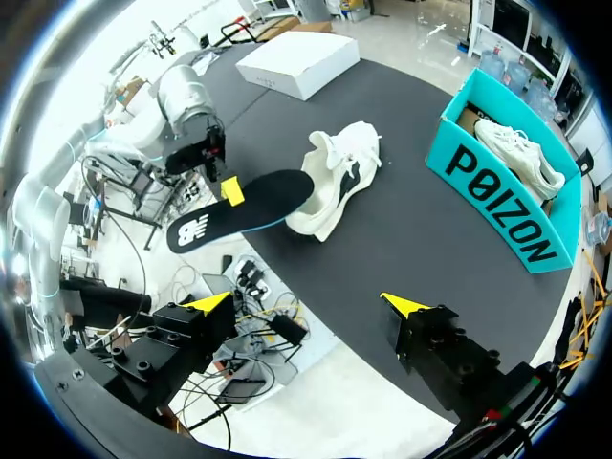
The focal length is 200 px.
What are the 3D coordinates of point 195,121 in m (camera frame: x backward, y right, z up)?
(-0.275, -0.192, 0.178)

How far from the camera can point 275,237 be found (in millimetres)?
453

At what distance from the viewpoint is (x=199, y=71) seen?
92.0 cm

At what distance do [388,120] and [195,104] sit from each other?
1.458 ft

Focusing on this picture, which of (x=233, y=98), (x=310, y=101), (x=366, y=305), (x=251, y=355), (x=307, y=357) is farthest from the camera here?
(x=307, y=357)

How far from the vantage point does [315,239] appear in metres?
0.425

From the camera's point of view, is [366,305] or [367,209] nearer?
[366,305]

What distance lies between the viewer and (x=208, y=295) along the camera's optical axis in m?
0.976

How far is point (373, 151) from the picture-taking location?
1.235 feet

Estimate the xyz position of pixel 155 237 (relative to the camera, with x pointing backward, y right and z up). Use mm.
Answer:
(-1732, -1643, -128)

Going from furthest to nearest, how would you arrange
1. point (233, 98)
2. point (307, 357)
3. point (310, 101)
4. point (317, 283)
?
point (307, 357) → point (233, 98) → point (310, 101) → point (317, 283)

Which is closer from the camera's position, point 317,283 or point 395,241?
point 395,241

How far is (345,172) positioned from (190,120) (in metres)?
0.297

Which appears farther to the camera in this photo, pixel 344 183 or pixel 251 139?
pixel 251 139

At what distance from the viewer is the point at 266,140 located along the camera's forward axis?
0.537 m

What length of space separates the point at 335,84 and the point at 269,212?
49.9 cm

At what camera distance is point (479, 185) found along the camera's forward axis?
0.901ft

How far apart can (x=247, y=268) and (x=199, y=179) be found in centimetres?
107.5

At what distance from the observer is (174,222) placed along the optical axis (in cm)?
26.1

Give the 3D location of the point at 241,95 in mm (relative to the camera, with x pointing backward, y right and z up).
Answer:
(-649, -262, 516)

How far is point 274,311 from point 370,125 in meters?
1.027

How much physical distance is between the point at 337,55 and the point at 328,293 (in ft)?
2.177

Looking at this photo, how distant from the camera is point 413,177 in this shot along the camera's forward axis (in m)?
0.391
